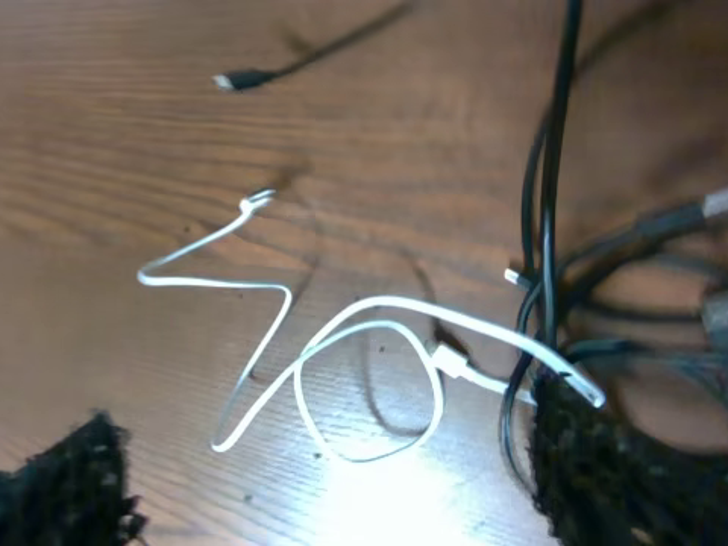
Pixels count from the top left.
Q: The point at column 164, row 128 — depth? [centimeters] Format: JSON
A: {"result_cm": 32.4}
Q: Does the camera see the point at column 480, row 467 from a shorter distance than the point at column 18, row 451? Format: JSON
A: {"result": true}
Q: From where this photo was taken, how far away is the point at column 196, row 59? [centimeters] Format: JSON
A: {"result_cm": 31.6}
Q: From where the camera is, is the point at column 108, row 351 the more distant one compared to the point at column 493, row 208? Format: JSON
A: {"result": true}
